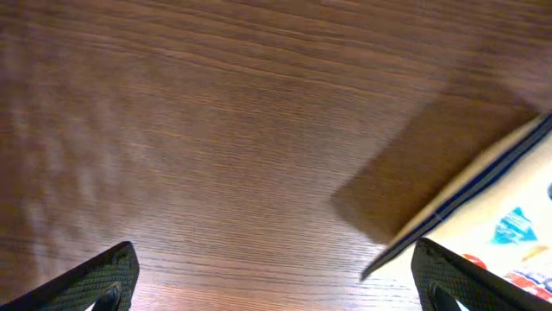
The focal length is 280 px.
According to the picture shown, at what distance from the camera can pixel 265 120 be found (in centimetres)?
17.2

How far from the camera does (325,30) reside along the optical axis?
151 millimetres

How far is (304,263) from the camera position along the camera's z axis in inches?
8.34

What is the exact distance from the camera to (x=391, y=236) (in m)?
0.200

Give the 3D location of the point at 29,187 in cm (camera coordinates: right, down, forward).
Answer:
(-17.6, 2.3, 19.7)

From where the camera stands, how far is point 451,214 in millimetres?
152

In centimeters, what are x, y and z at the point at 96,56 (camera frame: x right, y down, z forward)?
(-10.5, -5.8, 16.1)

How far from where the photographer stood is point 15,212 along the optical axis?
206mm

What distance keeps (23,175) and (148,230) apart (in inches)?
3.64

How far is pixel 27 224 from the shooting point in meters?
0.209

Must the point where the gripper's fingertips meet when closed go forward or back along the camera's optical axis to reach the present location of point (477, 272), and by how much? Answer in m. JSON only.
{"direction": "back", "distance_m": 0.026}

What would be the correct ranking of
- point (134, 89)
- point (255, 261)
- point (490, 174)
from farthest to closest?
point (255, 261), point (134, 89), point (490, 174)

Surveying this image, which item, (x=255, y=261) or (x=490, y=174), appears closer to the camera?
(x=490, y=174)

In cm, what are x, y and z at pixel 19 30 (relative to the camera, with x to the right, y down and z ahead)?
(-14.6, -7.1, 15.8)

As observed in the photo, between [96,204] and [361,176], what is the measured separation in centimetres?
18.7

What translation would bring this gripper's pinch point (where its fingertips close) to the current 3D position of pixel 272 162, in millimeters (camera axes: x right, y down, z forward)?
(-2, -29, 87)

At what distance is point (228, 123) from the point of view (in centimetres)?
17.3

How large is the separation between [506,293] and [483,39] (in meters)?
0.143

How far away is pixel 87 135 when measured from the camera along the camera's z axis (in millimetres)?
180

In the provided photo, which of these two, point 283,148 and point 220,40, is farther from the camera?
point 283,148

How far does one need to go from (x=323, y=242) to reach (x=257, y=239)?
0.157ft

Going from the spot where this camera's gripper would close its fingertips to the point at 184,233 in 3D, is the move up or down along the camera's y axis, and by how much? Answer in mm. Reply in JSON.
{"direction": "down", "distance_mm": 23}

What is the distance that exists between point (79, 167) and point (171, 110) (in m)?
0.080

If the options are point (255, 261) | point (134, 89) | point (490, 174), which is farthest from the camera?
point (255, 261)

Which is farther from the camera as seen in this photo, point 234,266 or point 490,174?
point 234,266

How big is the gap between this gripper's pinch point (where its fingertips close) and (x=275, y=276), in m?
0.137

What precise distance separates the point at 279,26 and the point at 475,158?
0.145 metres
